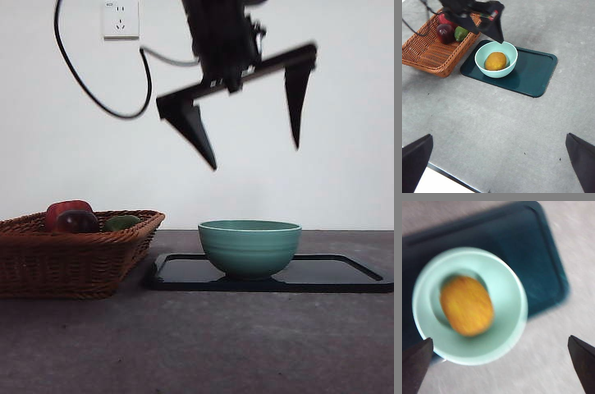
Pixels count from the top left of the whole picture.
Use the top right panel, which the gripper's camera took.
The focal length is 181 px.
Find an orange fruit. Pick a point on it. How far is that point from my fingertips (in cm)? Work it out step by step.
Where the fingertips would meet: at (500, 139), depth ≈ 12.3 cm
Orange fruit: at (495, 61), depth ≈ 50.2 cm
Forward = object depth - fingertip depth = 50.2 - 12.3 = 37.9 cm
Right of the fingertips ≈ -1.2 cm
Down from the fingertips ≈ -12.5 cm
Straight-line distance = √(forward² + right² + down²) = √(37.9² + (-1.2)² + (-12.5)²) = 39.9 cm
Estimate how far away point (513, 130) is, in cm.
43.5
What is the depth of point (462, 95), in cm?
51.1
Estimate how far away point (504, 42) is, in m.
0.526
